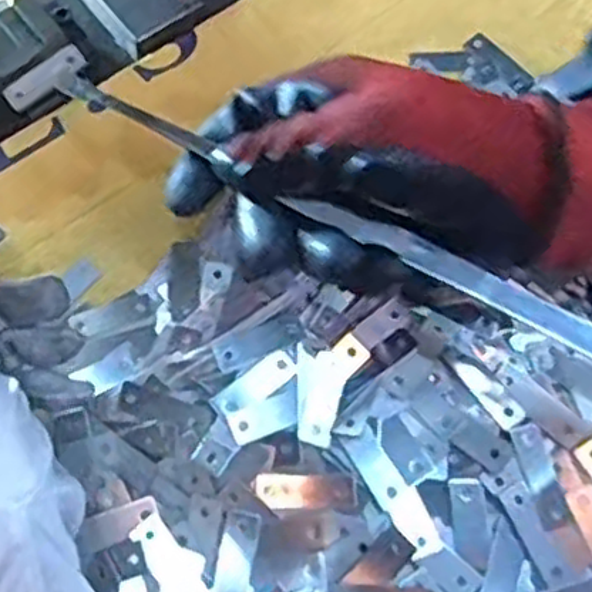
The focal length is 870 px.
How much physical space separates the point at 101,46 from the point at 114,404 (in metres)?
0.186

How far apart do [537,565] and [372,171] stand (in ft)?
0.501

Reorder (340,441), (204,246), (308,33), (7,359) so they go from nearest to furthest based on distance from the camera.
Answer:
(7,359) < (340,441) < (204,246) < (308,33)

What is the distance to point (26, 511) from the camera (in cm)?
24.4

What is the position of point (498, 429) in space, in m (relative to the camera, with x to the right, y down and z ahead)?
(0.073, 0.047, 0.341)

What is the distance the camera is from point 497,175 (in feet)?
0.917

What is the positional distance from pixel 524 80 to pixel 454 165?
0.163 meters

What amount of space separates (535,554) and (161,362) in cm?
14.9

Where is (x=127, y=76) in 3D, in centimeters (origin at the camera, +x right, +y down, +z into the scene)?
(-8.0, -10.4, 39.6)

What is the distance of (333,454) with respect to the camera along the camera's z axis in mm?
332

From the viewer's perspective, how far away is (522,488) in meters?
0.336

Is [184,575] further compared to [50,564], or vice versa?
[184,575]

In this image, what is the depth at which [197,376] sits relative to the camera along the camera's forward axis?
0.335m

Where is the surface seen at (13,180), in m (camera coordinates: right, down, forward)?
(-0.126, -0.051, 0.372)

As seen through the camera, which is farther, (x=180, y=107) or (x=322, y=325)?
(x=180, y=107)

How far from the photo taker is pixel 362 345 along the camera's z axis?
0.345 meters

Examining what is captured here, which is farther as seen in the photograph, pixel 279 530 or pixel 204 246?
pixel 204 246

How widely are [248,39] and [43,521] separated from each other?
0.848 feet

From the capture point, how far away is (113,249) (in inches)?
14.59

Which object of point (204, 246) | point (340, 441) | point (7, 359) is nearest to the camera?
point (7, 359)

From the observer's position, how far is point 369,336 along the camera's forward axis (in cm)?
34.7

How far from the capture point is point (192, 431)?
12.90 inches

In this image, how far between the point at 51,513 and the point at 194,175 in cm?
13.6
